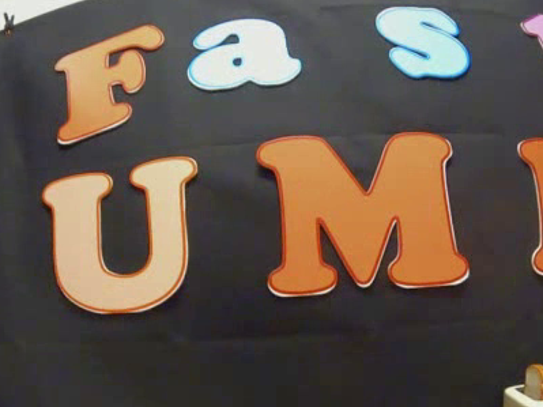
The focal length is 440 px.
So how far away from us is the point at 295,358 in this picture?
Estimated at 67.3 centimetres.
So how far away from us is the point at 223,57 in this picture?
Estimated at 88.6 centimetres.
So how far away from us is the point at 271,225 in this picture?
Estimated at 74.2 centimetres.
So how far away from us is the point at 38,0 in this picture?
Estimated at 110.6 centimetres.
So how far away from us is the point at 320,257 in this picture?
Estimated at 72.2 centimetres.
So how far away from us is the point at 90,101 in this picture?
Estimated at 87.7 centimetres.
